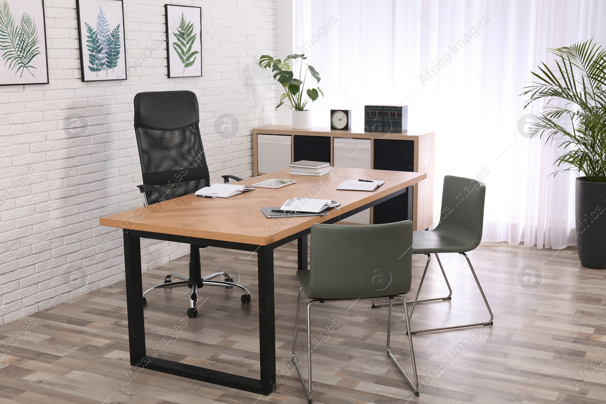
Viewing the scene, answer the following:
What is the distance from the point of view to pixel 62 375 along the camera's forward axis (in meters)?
2.89

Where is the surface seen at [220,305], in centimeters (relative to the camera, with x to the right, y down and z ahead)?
(-52, 65, 380)

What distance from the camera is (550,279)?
4.23m

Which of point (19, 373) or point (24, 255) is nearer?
point (19, 373)

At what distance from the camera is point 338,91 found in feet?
19.1

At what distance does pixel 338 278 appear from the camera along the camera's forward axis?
8.32ft

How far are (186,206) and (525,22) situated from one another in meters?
3.30

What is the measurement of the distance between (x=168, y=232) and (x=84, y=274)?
161 cm

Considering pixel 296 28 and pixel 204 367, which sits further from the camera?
pixel 296 28

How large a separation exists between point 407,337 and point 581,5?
3055 mm

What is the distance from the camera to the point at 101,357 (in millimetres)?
3074

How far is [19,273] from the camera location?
3.60 meters

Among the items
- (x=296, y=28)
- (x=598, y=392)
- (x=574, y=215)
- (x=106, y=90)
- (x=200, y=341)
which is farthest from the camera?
(x=296, y=28)

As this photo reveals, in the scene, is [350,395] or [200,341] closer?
[350,395]

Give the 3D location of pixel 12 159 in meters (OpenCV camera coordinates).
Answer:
(-1.68, -0.25, 3.50)

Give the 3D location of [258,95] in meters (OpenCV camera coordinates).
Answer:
(-0.43, -1.02, 5.80)

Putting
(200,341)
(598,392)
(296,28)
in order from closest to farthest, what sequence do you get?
(598,392), (200,341), (296,28)

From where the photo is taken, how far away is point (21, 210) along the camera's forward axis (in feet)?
11.8

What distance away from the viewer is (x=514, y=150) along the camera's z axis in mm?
5074

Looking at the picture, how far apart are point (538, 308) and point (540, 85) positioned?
1.97 metres

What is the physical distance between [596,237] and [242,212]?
9.21 ft

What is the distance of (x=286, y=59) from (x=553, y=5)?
224cm

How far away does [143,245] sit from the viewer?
4.52m
